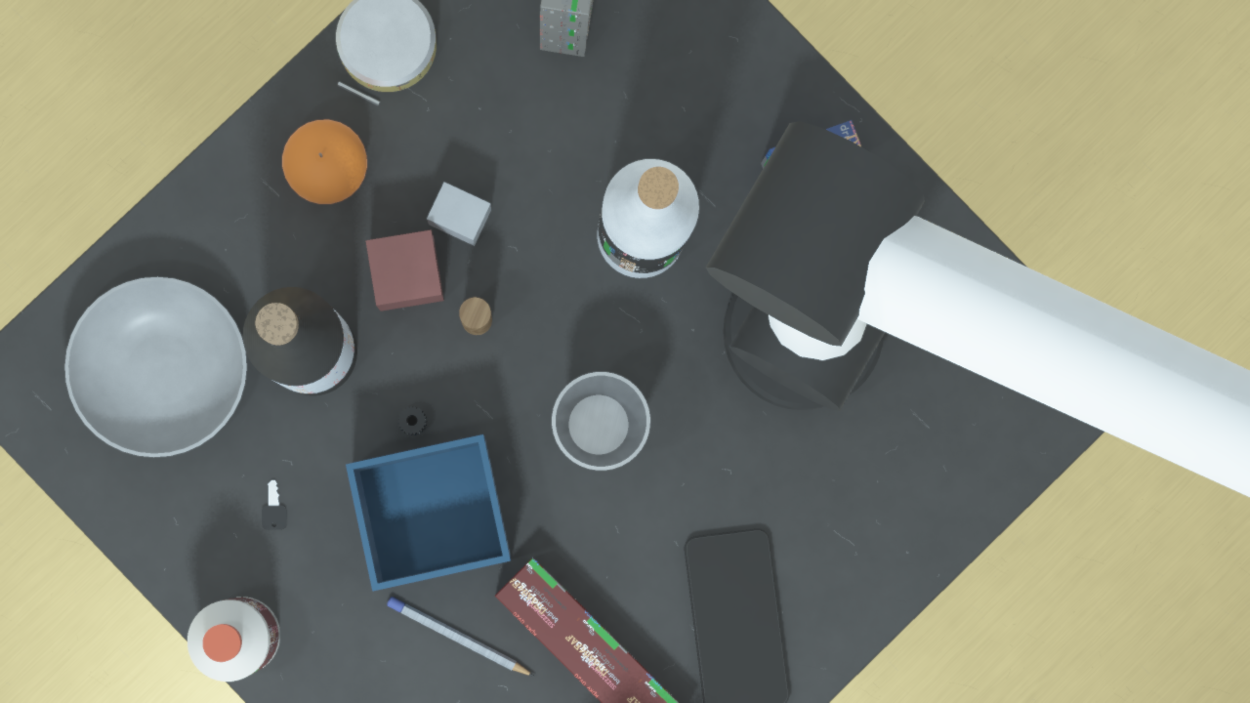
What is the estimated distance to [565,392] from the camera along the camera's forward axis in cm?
200.4

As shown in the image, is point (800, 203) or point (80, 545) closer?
point (800, 203)

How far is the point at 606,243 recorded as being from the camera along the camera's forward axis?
6.542 feet

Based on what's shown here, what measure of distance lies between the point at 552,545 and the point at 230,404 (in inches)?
11.74

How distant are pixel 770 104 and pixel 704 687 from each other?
508mm

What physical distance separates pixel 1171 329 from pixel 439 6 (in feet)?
4.162

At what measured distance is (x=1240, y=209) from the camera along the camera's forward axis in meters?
3.027

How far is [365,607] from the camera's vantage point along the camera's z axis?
2065mm

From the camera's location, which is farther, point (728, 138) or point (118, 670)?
point (118, 670)

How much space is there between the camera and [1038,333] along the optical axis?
5.220ft

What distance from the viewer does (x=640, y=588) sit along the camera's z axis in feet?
6.809

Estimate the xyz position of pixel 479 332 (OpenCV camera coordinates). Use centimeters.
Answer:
(-12.4, -1.6, 205.9)

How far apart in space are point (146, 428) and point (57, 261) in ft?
3.181

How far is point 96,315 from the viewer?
6.710 ft

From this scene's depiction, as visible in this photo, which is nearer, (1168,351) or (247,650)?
(1168,351)

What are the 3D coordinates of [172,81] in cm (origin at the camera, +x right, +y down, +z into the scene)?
(-56.0, -33.4, 298.8)

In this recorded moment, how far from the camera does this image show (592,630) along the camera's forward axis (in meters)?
2.034

